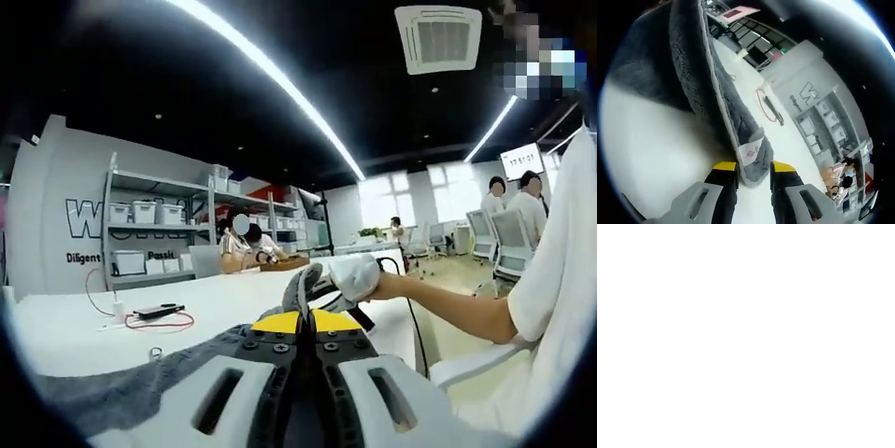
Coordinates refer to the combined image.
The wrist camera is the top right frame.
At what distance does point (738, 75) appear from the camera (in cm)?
38.1

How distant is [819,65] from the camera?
6.060 feet

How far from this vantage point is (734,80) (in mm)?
309

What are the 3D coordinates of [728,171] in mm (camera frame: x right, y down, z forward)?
(-22, 52, 82)

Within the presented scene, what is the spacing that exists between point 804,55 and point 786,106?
58.60 inches

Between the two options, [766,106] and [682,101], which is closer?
[682,101]

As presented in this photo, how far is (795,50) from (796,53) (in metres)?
0.111

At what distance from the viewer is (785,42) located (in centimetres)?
250.8

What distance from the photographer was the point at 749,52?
2.541 m

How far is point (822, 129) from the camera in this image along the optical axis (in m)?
1.906

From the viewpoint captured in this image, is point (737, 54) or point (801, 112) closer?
point (737, 54)

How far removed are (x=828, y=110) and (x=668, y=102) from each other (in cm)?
225.3

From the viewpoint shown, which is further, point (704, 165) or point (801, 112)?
point (801, 112)

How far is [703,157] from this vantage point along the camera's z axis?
9.4 cm

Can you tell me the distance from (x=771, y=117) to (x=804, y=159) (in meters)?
0.334

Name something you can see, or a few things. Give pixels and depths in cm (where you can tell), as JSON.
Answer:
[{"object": "shelves", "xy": [827, 126], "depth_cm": 158.0}, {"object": "red cable", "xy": [762, 108]}, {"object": "table", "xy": [648, 145]}]

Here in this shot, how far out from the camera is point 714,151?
0.365 feet

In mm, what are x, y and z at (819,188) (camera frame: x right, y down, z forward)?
(467, 496, 422)
